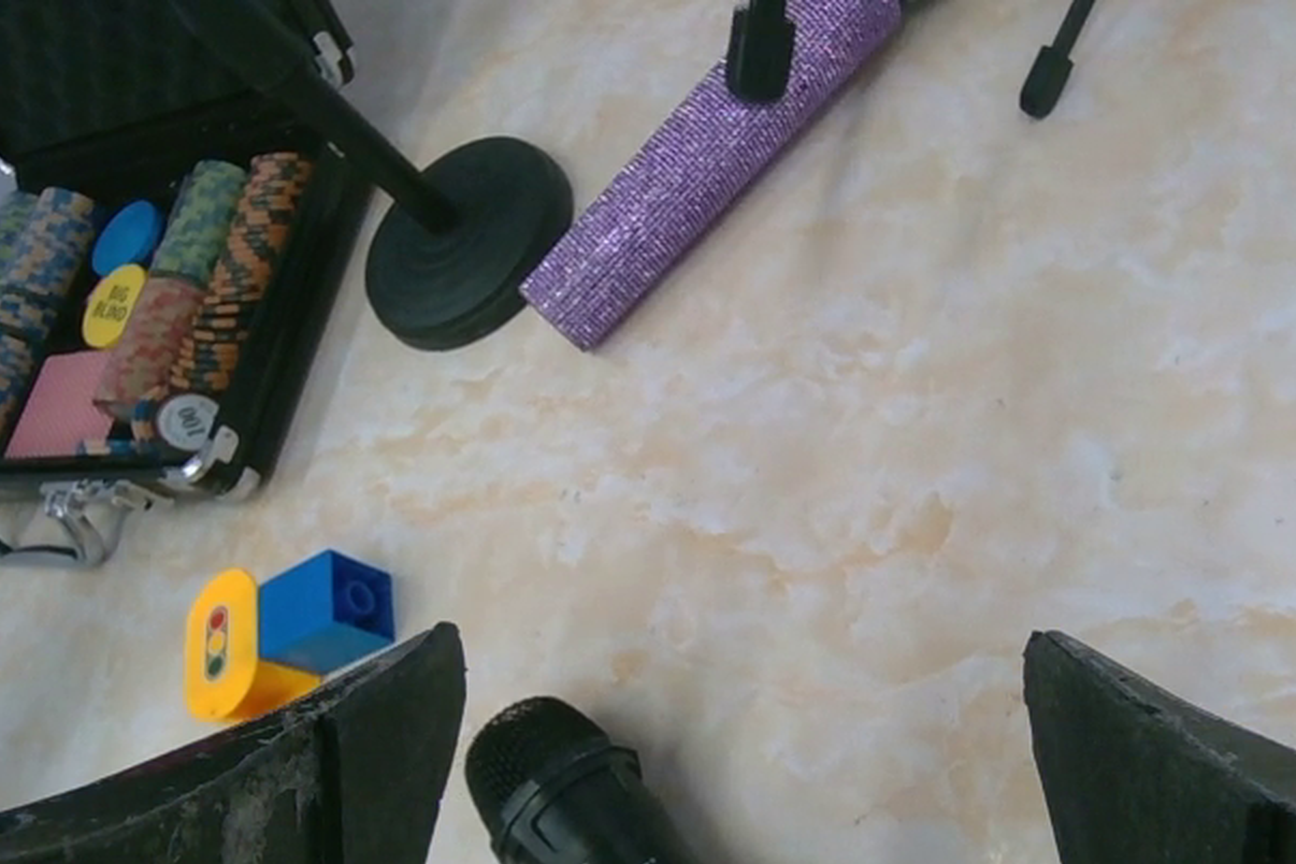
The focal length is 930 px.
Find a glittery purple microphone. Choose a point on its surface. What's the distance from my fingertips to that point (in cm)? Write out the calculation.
Where the fingertips would meet: at (743, 650), depth ≈ 14.9 cm
Glittery purple microphone: at (718, 140), depth ≈ 36.0 cm
Forward = object depth - fingertip depth = 36.0 - 14.9 = 21.1 cm
Right of the fingertips ≈ -1.5 cm
Down from the fingertips ≈ -16.9 cm
Straight-line distance = √(forward² + right² + down²) = √(21.1² + (-1.5)² + (-16.9)²) = 27.1 cm
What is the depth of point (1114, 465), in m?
0.278
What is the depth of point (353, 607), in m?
0.353
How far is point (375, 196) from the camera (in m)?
0.486
